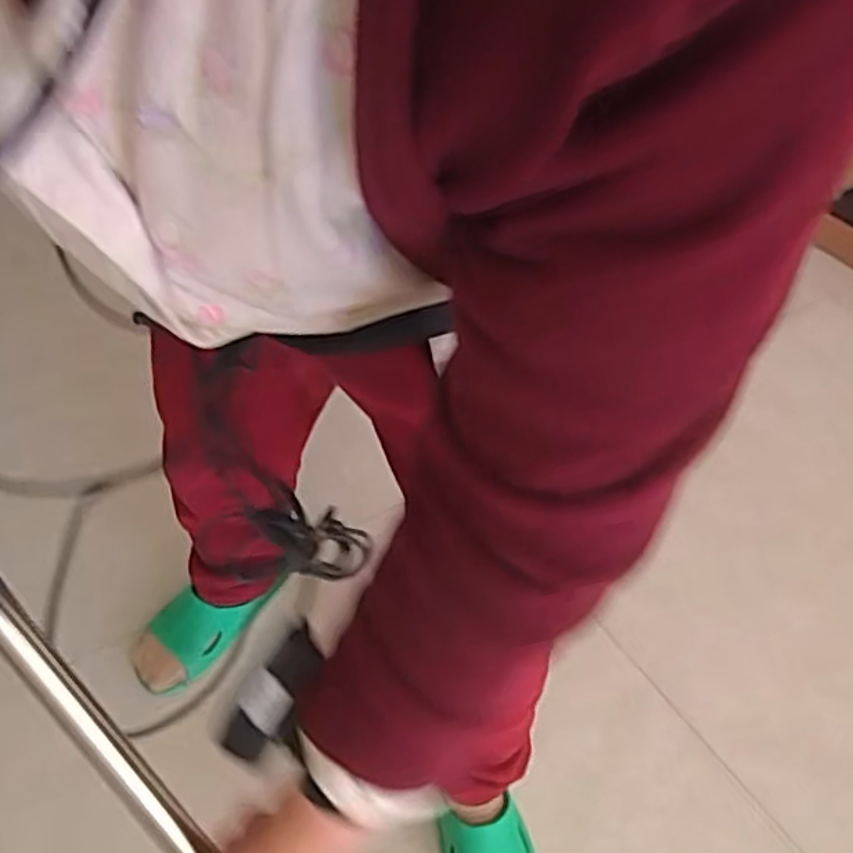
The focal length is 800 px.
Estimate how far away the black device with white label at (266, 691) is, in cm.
39.6
